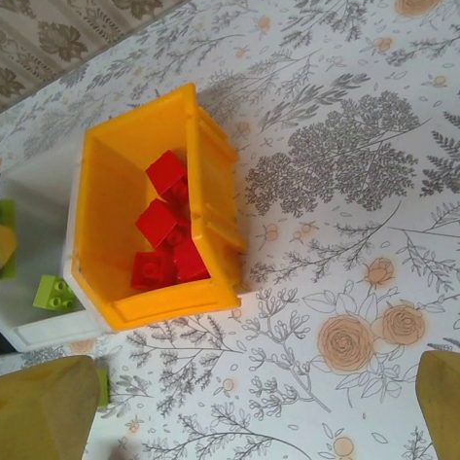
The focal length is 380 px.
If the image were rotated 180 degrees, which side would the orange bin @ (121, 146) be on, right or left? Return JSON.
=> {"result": "right"}
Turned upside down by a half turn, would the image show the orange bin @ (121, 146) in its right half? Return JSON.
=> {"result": "yes"}
